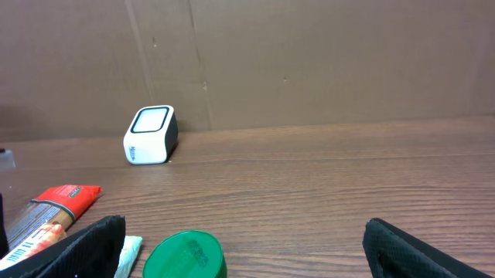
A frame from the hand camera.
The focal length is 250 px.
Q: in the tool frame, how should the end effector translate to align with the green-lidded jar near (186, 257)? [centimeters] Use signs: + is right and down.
[-4.9, +10.5]
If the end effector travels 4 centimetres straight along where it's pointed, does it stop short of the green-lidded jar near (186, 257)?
Yes
